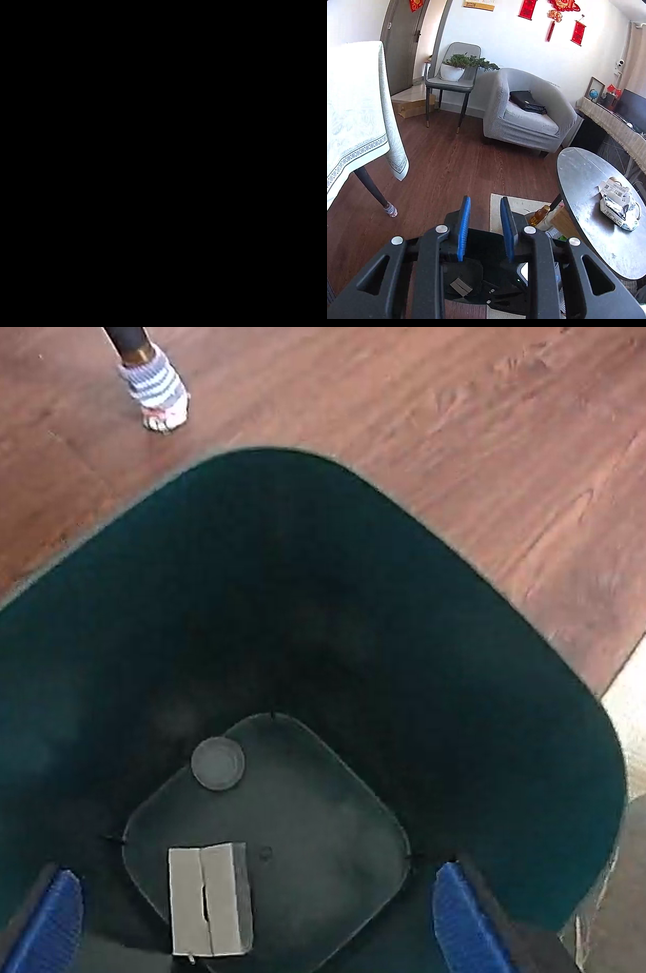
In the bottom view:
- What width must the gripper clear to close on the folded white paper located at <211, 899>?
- 5.7 cm
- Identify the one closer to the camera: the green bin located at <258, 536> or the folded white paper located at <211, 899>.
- the green bin
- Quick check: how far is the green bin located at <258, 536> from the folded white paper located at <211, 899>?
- 24.8 cm
